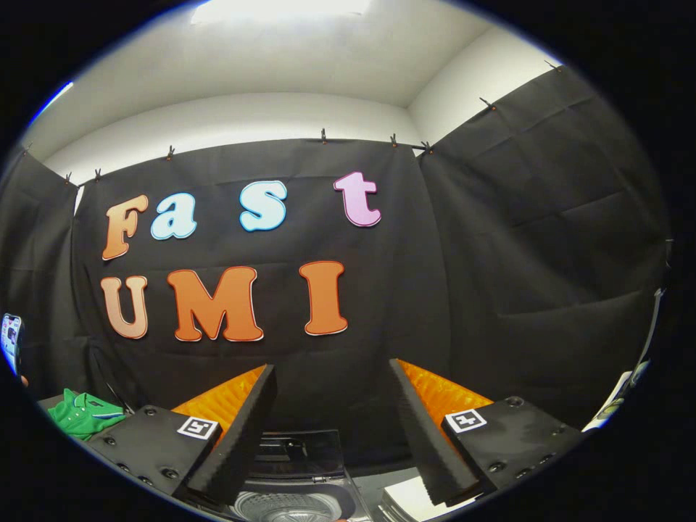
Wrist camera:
Operator: What distance separates the surface at 313,172 from the camera? Give it in millimetres.
Robot: 991 millimetres
Operator: I'd like to know how much farther the surface at 386,104 is than the surface at 199,264 from where the camera is. Give it in millimetres.
Robot: 1070 millimetres
Operator: Please report the distance between the lens and the surface at 213,270. Give it in millimetres.
Robot: 804 millimetres
Operator: Say the depth of the surface at 425,164. Give it in millimetres.
Robot: 1203 millimetres
Operator: how far away is the surface at 304,348 from the camera in this shot
Give it in millimetres.
Robot: 831 millimetres
Operator: Tell me how far it is between the surface at 313,172 and the surface at 304,348. Give it in millimetres.
Robot: 869 millimetres
Operator: For this image, determine the depth of the surface at 429,102. Give it in millimetres.
Robot: 1641 millimetres
